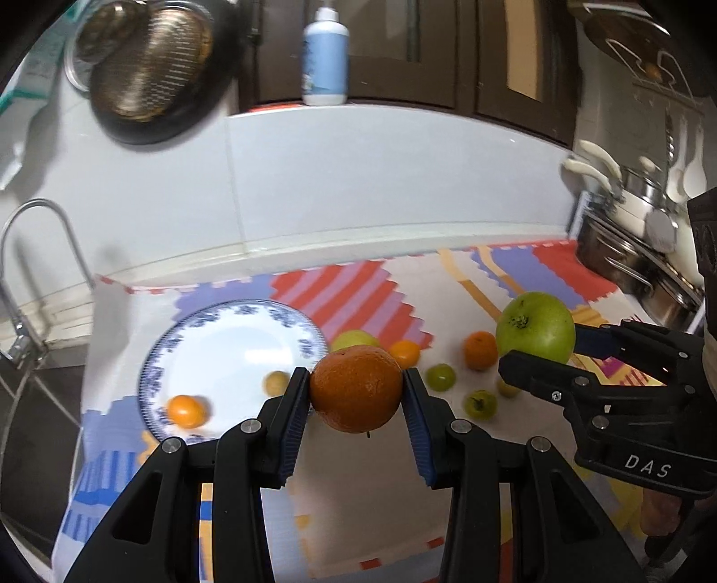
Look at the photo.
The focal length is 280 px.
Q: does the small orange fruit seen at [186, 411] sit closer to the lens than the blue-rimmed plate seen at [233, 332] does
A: Yes
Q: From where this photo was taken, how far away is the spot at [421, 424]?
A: Approx. 87 mm
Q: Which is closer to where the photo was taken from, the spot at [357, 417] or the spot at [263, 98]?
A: The spot at [357, 417]
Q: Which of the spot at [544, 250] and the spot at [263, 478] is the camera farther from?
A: The spot at [544, 250]
